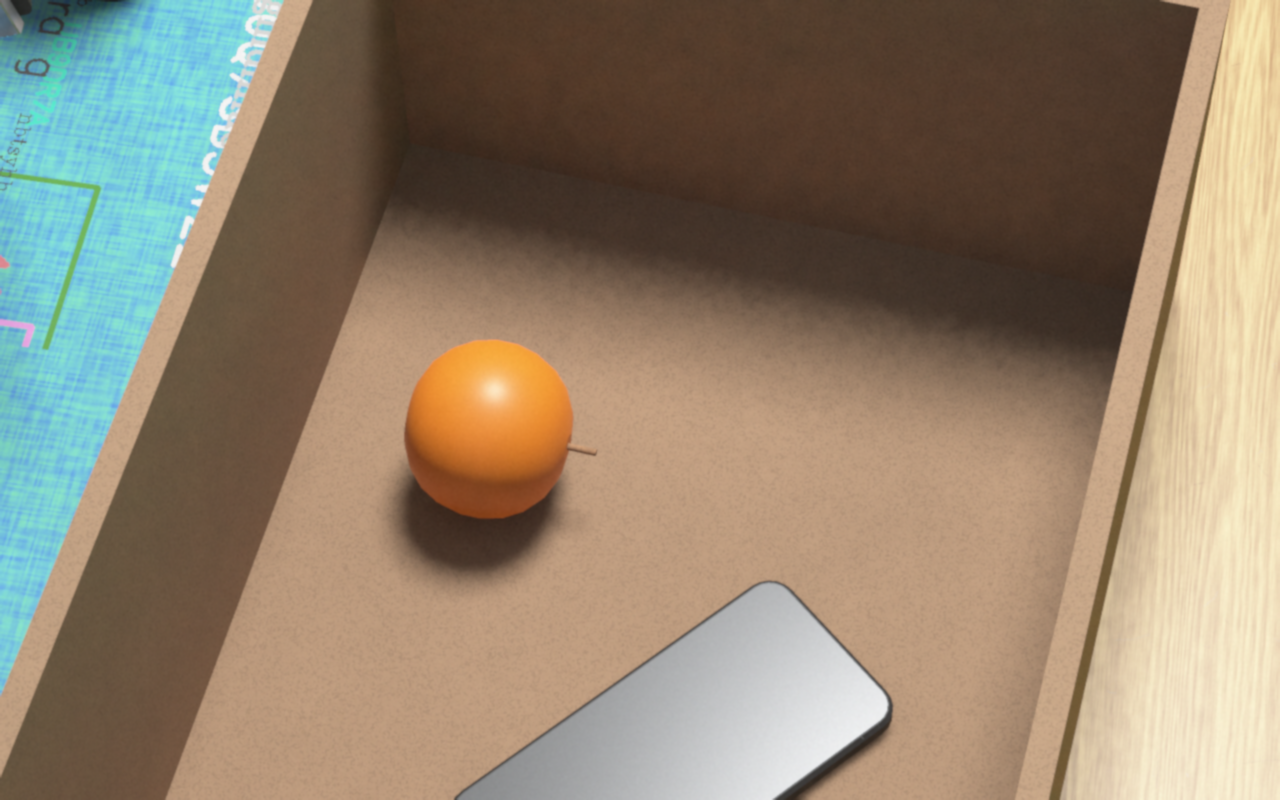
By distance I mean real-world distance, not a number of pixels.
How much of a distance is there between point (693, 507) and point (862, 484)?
6.0 cm

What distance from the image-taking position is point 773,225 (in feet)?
4.32

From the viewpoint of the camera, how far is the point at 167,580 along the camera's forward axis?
44.92 inches

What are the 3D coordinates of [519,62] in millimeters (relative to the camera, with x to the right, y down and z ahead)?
(-43, -122, 1279)

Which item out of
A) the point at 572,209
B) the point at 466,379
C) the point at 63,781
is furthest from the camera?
the point at 572,209

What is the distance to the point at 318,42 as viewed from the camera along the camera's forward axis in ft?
3.88

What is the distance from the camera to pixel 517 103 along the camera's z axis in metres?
1.30

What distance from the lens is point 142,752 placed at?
1155mm

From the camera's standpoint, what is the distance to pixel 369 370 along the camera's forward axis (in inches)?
50.61

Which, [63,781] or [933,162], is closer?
[63,781]

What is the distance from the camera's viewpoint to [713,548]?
4.078 feet

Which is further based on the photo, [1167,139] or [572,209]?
[572,209]

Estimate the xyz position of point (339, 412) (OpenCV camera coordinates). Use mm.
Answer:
(-108, 4, 1276)

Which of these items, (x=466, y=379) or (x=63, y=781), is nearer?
(x=63, y=781)

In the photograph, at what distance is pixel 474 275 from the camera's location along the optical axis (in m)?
1.31

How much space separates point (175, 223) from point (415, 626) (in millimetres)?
199

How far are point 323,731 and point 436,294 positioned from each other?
0.597 ft

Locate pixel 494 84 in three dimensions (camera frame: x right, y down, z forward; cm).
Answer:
(-5.3, -11.5, 129.4)

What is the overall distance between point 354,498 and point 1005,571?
231mm

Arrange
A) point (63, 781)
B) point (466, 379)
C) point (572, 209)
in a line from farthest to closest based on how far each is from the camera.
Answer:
point (572, 209)
point (466, 379)
point (63, 781)

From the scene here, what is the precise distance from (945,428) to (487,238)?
0.611 ft

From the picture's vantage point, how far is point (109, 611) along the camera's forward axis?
3.561 feet

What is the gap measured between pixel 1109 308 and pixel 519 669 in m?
0.26
